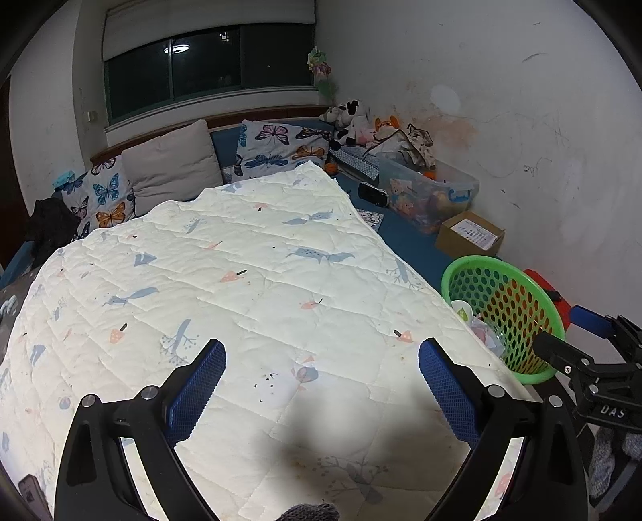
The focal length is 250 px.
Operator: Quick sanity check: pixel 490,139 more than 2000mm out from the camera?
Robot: No
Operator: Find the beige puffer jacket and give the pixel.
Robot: I'd need a view that shows the beige puffer jacket, and this one doesn't.
